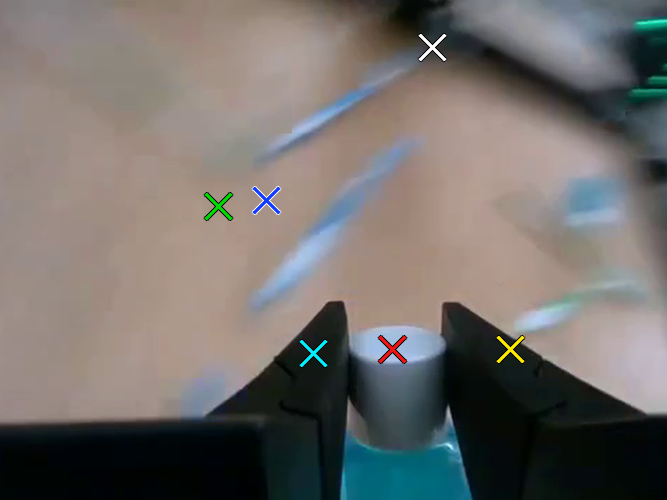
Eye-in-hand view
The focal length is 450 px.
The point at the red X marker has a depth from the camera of 9 cm.
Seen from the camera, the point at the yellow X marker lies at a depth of 8 cm.
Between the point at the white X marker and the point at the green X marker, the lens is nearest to the point at the green X marker.
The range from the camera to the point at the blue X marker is 32 cm.
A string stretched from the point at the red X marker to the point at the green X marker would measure 23 cm.
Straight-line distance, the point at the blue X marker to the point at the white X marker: 33 cm.
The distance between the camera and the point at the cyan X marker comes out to 8 cm.
